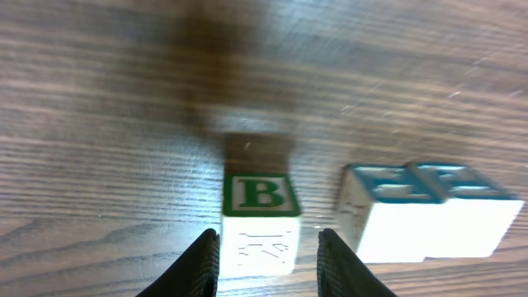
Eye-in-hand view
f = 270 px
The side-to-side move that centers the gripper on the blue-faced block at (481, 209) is 8.5 centimetres right.
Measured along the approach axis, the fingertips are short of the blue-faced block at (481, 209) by 1.2 centimetres.
